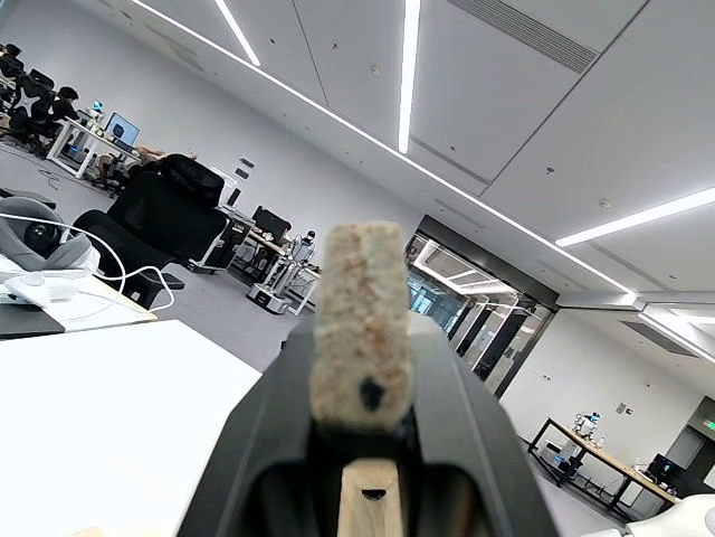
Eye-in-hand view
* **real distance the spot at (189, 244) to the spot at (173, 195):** 0.8 feet
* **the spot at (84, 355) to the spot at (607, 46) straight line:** 7.7 feet
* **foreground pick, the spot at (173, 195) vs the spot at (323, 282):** the spot at (323, 282)
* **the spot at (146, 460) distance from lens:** 1.3 feet
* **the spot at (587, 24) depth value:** 5.3 feet
